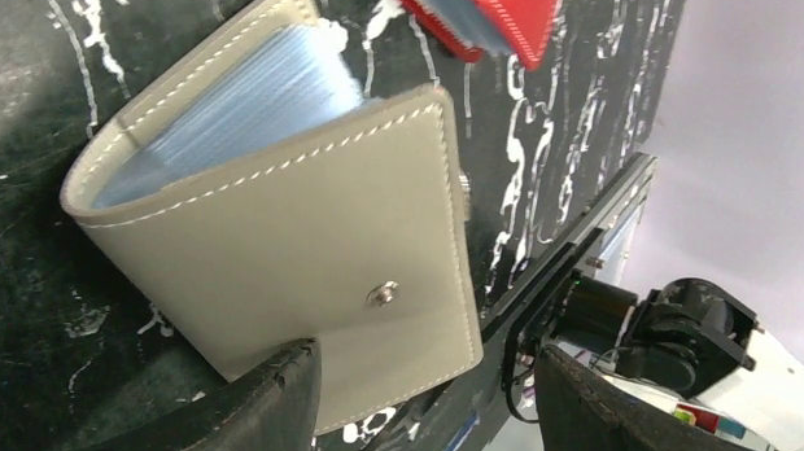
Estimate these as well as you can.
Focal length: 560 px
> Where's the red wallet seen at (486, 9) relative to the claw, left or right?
right
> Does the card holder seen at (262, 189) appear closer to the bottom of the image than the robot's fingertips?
no
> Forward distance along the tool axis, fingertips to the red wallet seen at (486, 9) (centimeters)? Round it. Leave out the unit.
9
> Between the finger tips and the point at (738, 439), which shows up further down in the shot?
the point at (738, 439)
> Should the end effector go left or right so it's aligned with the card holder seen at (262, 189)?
left
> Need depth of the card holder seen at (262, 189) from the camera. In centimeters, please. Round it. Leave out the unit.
11
